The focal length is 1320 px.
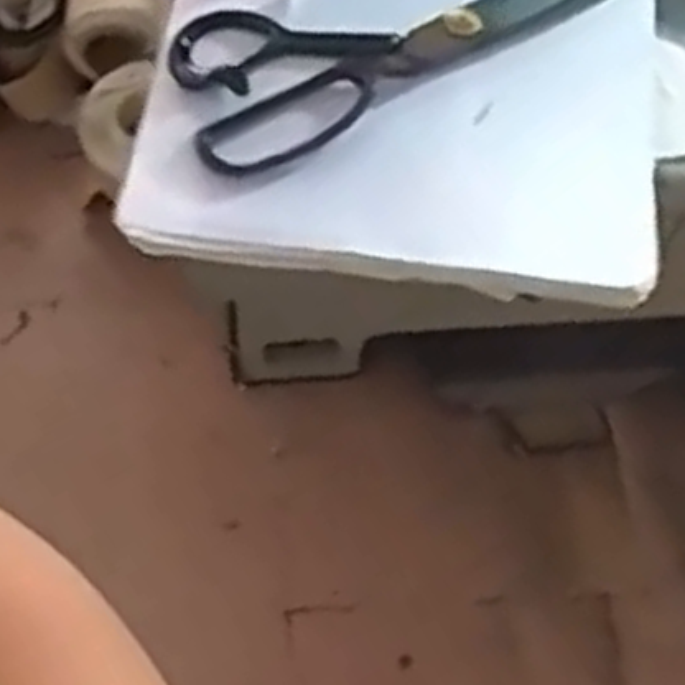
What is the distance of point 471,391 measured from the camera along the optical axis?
5.077ft

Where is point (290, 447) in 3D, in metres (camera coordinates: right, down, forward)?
(-0.060, 0.118, 1.513)

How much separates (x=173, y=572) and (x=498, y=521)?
366 millimetres

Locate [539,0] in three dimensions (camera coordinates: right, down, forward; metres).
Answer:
(0.092, -0.159, 0.607)

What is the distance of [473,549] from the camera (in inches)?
57.79

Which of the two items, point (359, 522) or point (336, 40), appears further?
point (359, 522)

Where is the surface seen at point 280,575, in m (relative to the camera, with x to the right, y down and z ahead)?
(-0.069, 0.257, 1.480)

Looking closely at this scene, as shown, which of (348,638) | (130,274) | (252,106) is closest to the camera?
(252,106)

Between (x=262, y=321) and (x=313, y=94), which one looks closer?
(x=313, y=94)

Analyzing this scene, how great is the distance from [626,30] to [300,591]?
977mm

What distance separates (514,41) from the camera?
23.50 inches

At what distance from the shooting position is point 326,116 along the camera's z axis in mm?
570

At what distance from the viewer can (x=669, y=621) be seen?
1.429 m

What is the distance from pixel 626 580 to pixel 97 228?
751mm

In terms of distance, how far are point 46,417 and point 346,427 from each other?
359mm

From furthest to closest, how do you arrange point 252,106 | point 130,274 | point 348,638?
1. point 130,274
2. point 348,638
3. point 252,106

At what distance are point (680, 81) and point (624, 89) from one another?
0.028 meters

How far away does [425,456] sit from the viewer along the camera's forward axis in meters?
1.516

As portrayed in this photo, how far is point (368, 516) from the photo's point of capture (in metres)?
1.489

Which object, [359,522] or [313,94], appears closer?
[313,94]

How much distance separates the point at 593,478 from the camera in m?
1.487

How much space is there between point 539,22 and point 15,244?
115.4 centimetres

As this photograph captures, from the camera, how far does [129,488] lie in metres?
1.534
